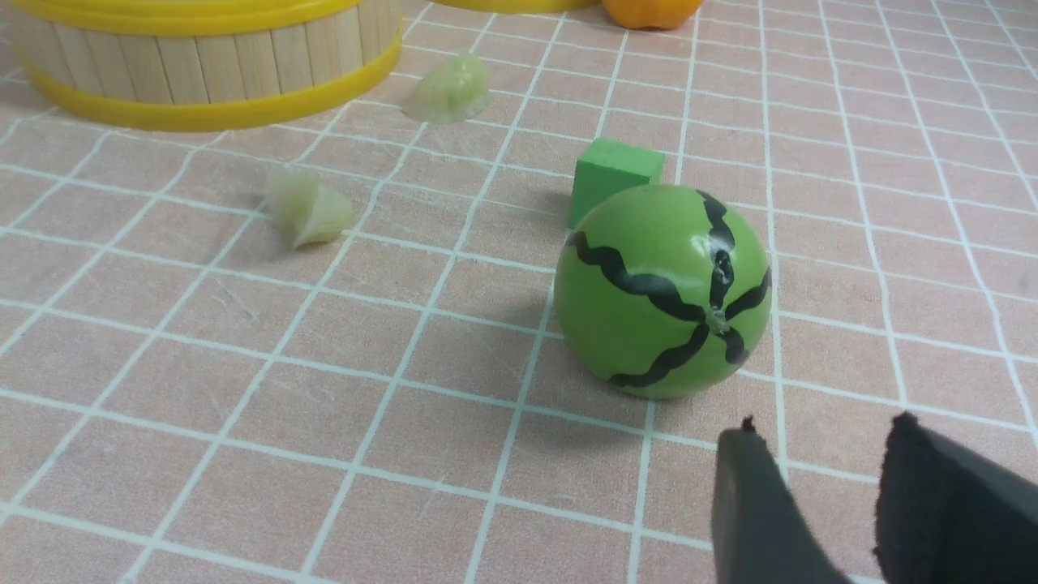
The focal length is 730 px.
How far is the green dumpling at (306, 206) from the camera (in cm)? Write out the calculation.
Actual size ~ 3.2 cm
Opposite edges: (283, 240), (322, 183)
Apparent size = sqrt((322 - 283)**2 + (240 - 183)**2) = 69 px
Depth = focal length * actual size / apparent size = 730 * 3.2 / 69 = 33.9 cm
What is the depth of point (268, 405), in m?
0.270
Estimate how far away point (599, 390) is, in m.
0.281
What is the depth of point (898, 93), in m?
0.473
